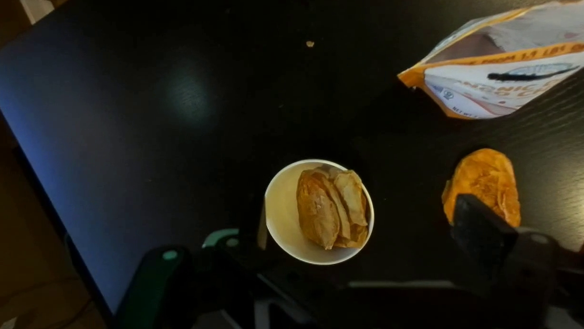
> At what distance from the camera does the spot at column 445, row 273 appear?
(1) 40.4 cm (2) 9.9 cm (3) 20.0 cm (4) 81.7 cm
(1) 40.4 cm
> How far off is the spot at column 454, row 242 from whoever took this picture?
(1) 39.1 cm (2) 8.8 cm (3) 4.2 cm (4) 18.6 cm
(1) 39.1 cm
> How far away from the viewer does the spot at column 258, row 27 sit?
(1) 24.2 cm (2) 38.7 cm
(2) 38.7 cm
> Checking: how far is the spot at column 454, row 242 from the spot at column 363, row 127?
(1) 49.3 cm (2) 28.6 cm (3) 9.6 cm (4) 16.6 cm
(4) 16.6 cm
